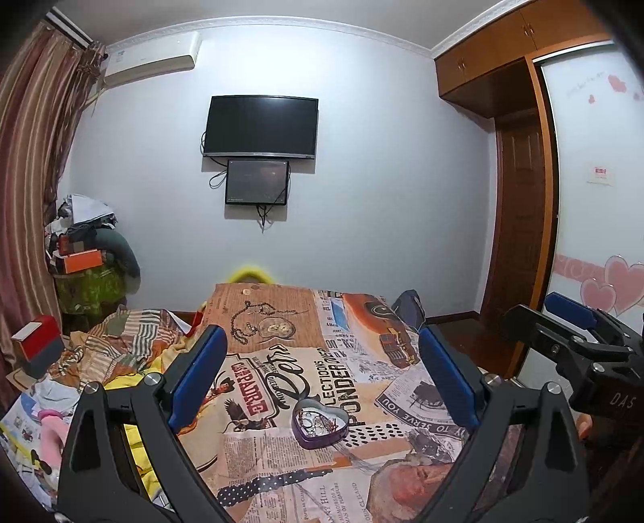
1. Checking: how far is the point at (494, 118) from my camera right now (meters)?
approximately 1.706 meters
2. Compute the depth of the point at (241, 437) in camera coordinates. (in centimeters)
approximately 34.0 centimeters
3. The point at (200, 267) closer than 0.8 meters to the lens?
no
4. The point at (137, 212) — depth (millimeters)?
approximately 1385 millimeters
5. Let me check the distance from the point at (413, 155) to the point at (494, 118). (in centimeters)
approximately 114.9 centimeters
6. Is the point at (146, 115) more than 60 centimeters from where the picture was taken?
yes
